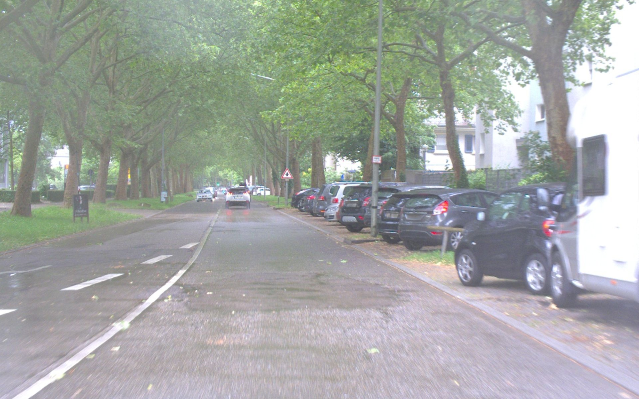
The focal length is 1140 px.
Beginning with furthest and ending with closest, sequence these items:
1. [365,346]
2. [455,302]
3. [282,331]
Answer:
1. [455,302]
2. [282,331]
3. [365,346]

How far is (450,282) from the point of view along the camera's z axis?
18.6 m

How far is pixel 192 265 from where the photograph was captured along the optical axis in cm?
2310

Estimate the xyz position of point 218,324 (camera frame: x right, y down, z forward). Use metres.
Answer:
(-1.12, 1.46, 13.00)

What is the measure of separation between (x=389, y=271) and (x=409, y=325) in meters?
8.29

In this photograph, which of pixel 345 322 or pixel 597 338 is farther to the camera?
pixel 345 322

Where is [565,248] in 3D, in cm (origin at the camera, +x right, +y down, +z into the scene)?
(312, 66, 1432)

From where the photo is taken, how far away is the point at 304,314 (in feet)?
46.3

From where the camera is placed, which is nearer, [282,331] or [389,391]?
[389,391]

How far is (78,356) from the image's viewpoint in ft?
34.5

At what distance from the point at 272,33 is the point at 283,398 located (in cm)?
3349

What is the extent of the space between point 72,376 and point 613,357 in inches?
190

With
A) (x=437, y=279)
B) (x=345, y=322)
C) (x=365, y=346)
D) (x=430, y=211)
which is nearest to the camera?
(x=365, y=346)

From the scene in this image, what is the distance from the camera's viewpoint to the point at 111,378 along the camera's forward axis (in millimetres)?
9235

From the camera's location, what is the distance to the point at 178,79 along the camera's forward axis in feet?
232

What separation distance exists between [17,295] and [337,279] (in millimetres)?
5462

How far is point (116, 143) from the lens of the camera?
7671cm

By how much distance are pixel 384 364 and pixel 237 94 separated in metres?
69.0

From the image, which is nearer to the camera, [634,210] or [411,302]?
[634,210]

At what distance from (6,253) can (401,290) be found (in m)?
14.2

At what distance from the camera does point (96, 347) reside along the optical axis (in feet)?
36.4

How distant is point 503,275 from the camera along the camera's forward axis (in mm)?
16979

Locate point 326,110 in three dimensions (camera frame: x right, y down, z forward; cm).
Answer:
(52, -476, 6432)
